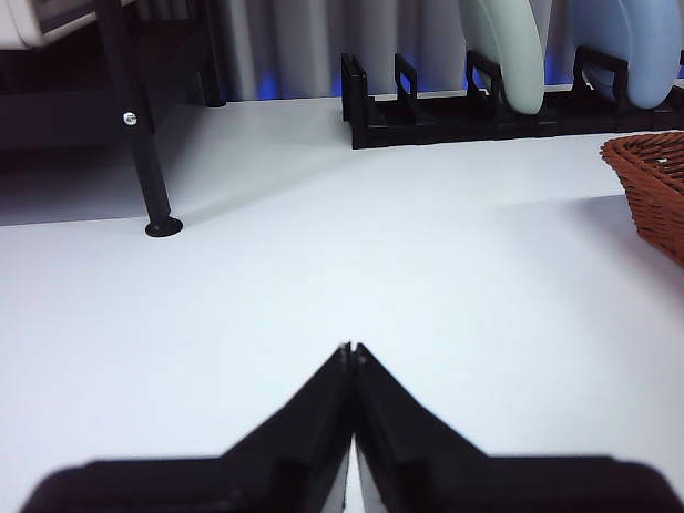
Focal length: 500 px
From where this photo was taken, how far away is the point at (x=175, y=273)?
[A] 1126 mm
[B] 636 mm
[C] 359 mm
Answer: [C]
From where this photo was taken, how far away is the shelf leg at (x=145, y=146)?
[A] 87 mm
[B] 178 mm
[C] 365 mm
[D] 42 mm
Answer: [C]
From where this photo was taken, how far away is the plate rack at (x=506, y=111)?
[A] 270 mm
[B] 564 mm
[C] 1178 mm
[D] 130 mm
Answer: [B]
